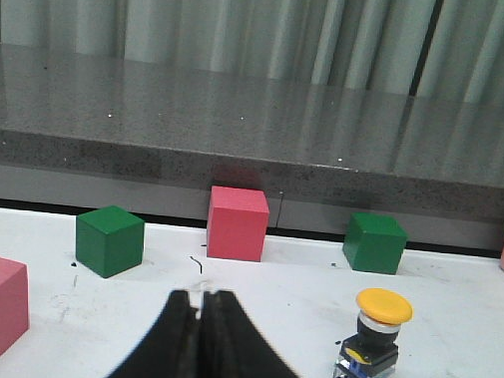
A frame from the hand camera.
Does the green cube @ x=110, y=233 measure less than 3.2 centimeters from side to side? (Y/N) N.
